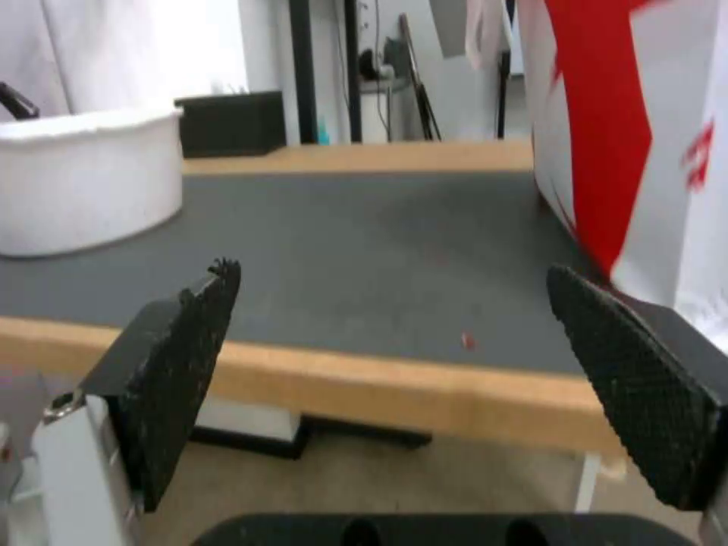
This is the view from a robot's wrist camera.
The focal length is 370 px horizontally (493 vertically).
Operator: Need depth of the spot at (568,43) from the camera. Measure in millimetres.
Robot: 229 millimetres
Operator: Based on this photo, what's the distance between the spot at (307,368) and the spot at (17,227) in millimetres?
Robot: 349 millimetres
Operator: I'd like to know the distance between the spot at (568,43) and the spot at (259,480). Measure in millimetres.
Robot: 1187 millimetres
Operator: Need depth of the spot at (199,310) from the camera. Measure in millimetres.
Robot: 99 millimetres
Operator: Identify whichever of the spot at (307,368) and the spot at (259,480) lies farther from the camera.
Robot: The spot at (259,480)
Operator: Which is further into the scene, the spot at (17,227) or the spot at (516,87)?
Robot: The spot at (516,87)
